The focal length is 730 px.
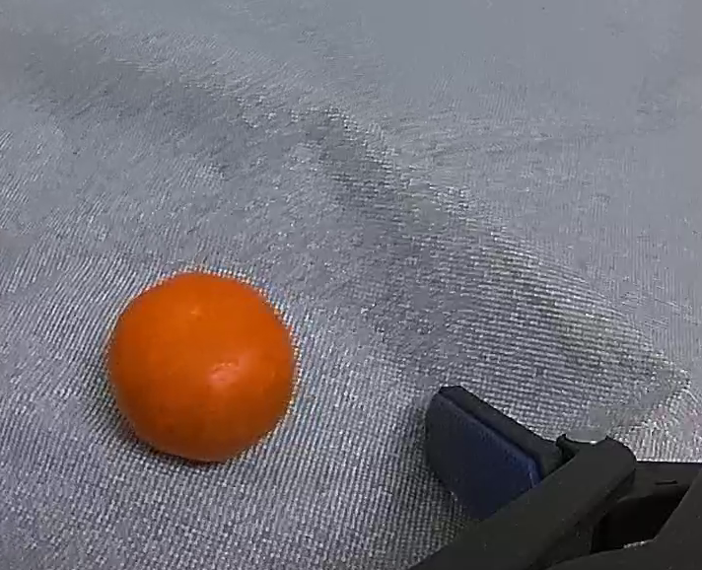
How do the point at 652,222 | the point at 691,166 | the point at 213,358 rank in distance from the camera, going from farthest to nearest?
the point at 691,166 > the point at 652,222 > the point at 213,358

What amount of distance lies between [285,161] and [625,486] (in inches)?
5.27

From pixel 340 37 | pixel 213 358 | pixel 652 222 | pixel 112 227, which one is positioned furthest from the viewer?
pixel 340 37

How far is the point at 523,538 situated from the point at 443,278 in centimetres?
9.9

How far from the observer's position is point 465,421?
4.76 inches

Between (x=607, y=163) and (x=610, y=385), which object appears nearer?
(x=610, y=385)

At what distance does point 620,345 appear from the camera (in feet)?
0.495

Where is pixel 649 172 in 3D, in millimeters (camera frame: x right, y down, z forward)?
(94, -32, 214)

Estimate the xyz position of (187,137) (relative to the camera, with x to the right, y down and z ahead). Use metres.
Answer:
(-0.045, -0.041, 0.199)

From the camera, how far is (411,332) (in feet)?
0.524

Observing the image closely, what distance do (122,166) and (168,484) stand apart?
96 mm

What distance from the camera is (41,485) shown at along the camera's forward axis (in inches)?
4.91

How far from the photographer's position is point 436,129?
0.214m

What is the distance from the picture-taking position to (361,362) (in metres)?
0.154

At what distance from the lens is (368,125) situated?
20.8 centimetres

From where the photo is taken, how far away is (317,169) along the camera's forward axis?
0.194 m

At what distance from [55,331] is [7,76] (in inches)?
4.39

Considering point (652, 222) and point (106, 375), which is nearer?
point (106, 375)

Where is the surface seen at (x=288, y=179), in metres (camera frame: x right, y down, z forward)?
(-0.016, -0.027, 0.191)

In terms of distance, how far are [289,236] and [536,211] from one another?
67 millimetres

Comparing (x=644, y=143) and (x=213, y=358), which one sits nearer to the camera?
(x=213, y=358)

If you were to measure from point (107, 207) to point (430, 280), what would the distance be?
0.269ft

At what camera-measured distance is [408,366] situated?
0.154m
